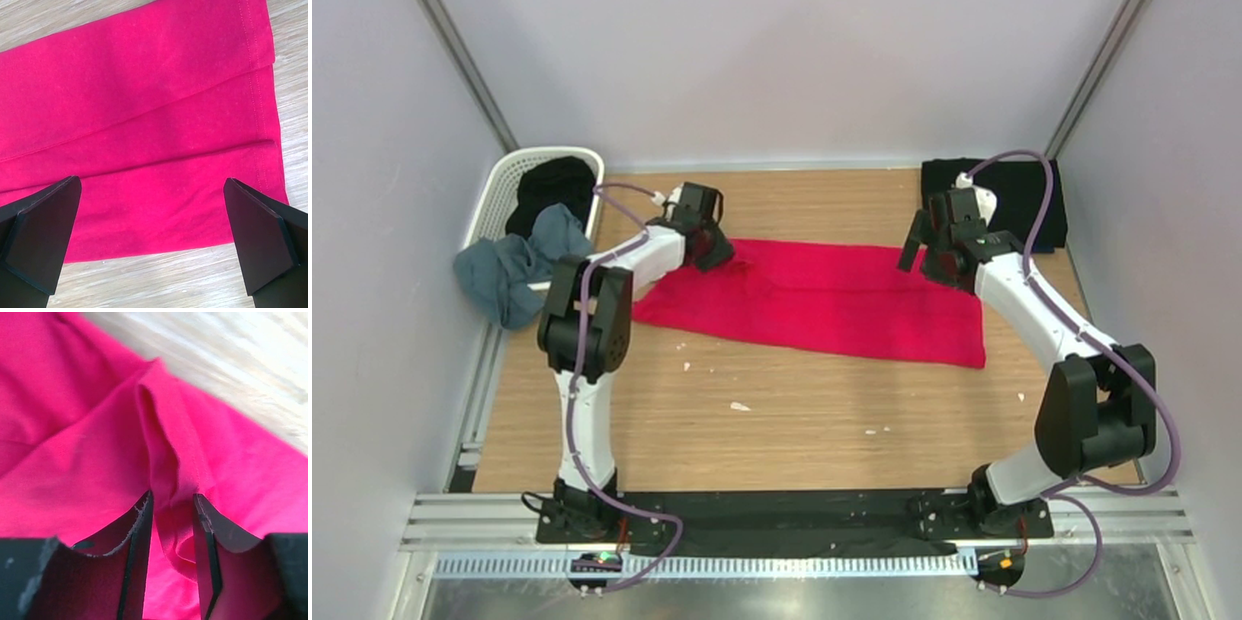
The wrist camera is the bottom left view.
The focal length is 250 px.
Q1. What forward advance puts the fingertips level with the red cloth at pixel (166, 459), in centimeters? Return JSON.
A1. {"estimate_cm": 1.5}

